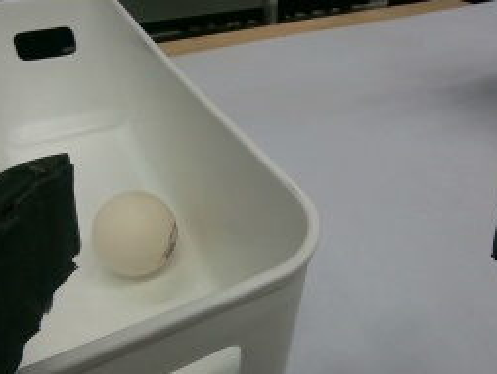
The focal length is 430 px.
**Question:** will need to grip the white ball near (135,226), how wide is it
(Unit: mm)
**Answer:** 38 mm.

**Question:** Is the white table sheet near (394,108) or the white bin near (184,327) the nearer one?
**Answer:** The white bin.

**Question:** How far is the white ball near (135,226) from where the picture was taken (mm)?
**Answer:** 194 mm.

